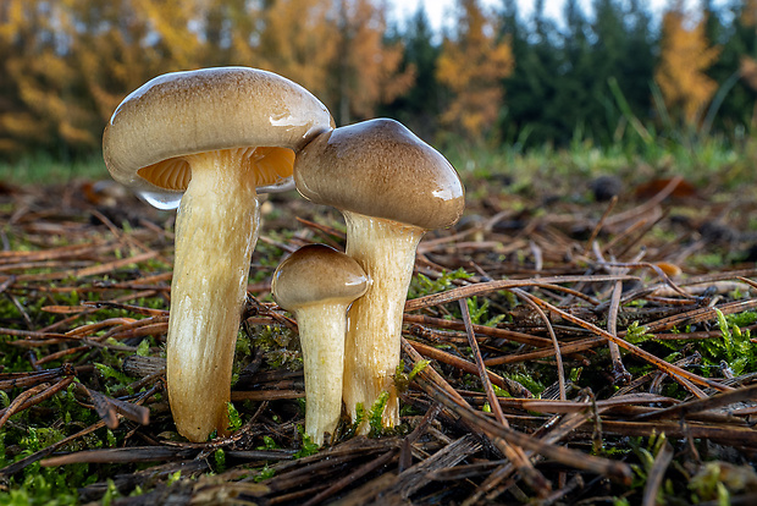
Input: Would a ruler show the mushroom stem at (208, 289) as wider than 3 centimetres?
Output: No.
Input: What's the depth of the mushroom stem at (208, 289) in this frame?
Output: 12.5 centimetres.
Input: How long would the mushroom cap at (208, 126) be if I held it up to a ruler?
Output: 4.2 centimetres.
Input: Give me a length estimate for the mushroom at (216, 207).
Output: 7.6 centimetres.
Input: Report the point-to-point distance between the mushroom cap at (208, 126) and the mushroom stem at (208, 289).
Output: 3.4 centimetres.
Input: How much does the mushroom stem at (208, 289) measure along its longest side?
Output: 6.0 centimetres.
